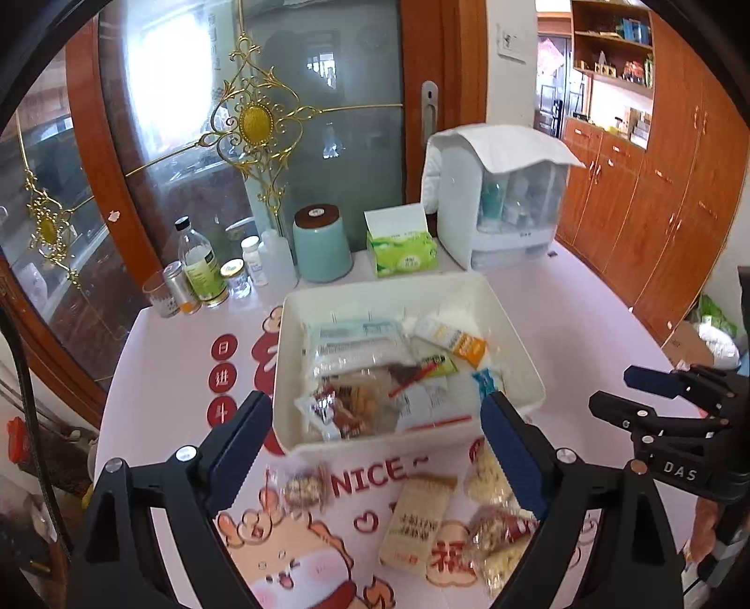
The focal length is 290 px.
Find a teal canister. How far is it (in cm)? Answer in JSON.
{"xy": [321, 246], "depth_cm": 51.3}
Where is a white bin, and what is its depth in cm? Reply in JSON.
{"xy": [462, 299], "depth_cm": 47.2}
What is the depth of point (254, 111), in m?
0.395
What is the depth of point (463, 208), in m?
0.484
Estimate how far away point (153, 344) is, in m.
0.479
